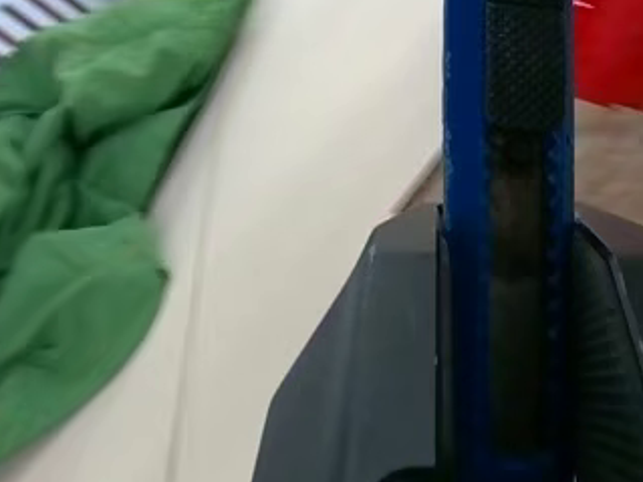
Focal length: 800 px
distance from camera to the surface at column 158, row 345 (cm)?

43.8 cm

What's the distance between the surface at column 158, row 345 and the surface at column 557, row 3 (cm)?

38.1 cm

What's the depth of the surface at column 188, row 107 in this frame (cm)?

53.2 cm

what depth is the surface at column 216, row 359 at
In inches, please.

15.1 in

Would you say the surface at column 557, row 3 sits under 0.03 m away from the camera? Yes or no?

no

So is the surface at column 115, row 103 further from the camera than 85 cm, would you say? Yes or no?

no

